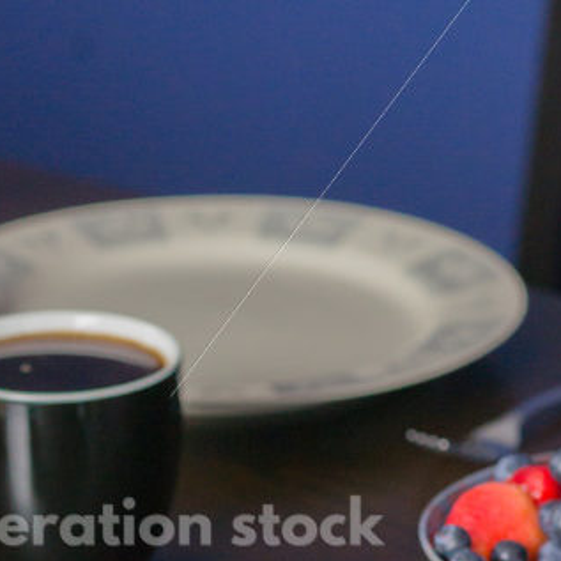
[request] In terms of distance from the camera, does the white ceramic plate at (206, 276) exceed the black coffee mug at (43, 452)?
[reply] Yes.
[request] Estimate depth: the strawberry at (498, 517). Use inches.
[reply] About 36.5 inches.
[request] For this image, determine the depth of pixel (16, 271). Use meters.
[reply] About 1.285 meters.
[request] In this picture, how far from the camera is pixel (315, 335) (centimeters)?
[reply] About 124.0 centimeters.
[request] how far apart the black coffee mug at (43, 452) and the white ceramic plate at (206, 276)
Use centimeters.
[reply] About 35.4 centimeters.
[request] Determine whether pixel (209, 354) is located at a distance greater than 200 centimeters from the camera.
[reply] No.
